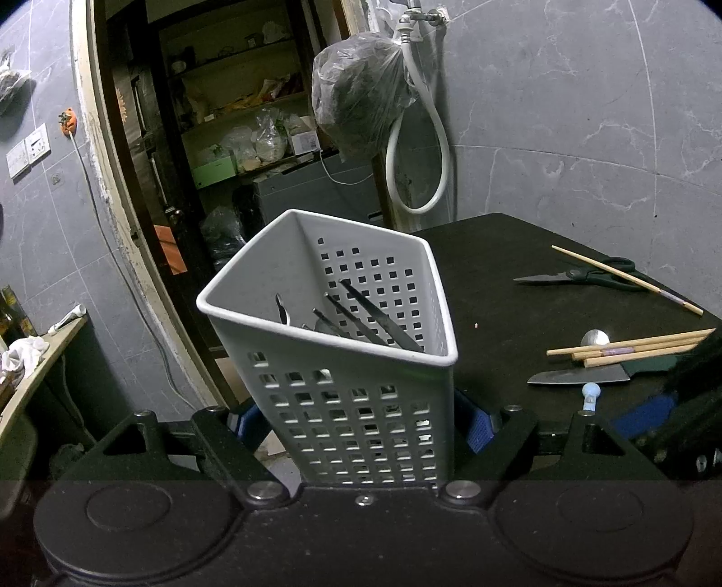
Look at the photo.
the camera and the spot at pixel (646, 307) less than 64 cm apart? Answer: yes
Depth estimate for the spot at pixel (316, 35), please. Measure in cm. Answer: Its depth is about 138.9 cm.
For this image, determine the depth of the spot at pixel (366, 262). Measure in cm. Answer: Estimated at 18.3 cm.
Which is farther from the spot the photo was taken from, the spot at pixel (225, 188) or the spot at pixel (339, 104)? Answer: Looks like the spot at pixel (225, 188).
